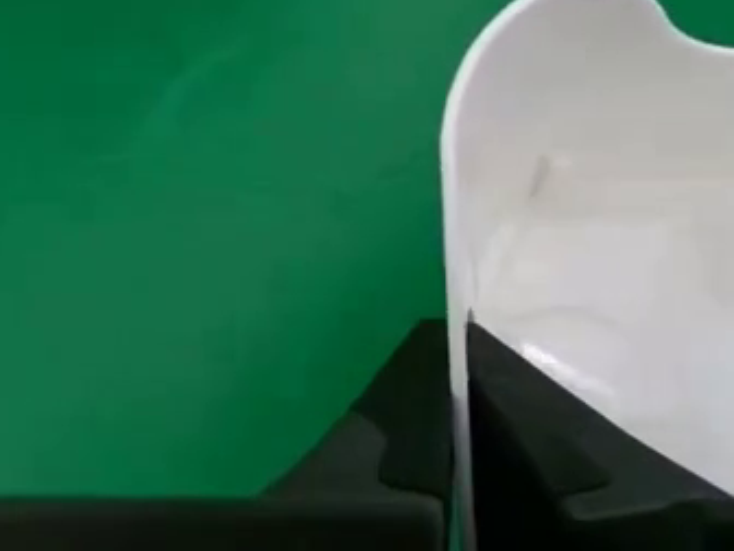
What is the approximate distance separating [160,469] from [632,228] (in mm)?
109

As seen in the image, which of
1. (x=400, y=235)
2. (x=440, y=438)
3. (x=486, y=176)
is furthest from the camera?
(x=400, y=235)

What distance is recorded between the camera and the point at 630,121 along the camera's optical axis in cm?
14.7

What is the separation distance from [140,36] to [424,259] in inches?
3.21

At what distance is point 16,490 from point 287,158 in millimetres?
87

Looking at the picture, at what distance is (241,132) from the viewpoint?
157 millimetres

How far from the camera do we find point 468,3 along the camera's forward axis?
16.9 centimetres

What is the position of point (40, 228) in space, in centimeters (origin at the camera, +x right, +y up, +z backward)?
(-6.9, 1.0, -15.0)

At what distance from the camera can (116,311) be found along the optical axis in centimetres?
14.9

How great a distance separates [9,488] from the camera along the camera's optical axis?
142mm

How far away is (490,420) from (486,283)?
0.221ft

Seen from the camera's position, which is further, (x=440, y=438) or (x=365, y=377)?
(x=365, y=377)

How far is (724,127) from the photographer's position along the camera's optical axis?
148 millimetres

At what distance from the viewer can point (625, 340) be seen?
0.145 m

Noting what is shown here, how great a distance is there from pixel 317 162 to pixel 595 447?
105mm

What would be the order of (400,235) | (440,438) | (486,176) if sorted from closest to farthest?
1. (440,438)
2. (486,176)
3. (400,235)

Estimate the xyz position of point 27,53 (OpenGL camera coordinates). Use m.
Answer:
(-0.075, 0.049, -0.155)

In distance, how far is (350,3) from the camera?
165mm

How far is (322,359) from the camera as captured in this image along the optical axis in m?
0.152

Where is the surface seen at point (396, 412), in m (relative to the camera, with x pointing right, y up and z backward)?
(0.003, -0.014, -0.076)

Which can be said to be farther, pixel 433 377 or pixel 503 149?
pixel 503 149

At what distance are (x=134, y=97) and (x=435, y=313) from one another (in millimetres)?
82

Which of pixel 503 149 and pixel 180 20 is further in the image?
pixel 180 20
